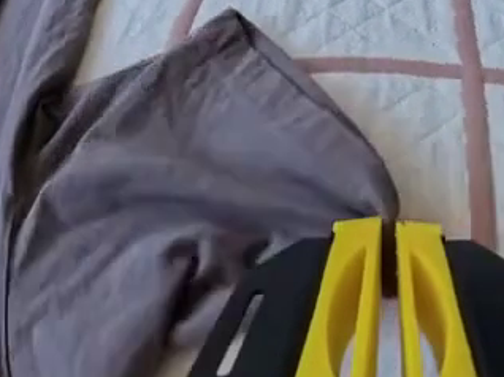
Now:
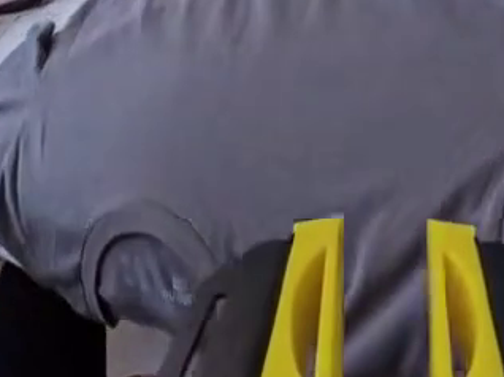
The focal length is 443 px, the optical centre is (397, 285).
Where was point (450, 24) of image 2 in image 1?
[159, 220]
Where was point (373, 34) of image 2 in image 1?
[62, 258]
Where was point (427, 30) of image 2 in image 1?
[128, 241]
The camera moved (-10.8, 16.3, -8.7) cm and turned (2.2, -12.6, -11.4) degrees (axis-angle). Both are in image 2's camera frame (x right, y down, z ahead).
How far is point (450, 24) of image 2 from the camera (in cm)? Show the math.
In image 1: (159, 220)
Lens distortion: too large to triangulate
Depth ≈ 31.7 cm
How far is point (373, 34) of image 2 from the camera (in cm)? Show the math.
In image 1: (62, 258)
Lens distortion: too large to triangulate
Depth ≈ 32.2 cm
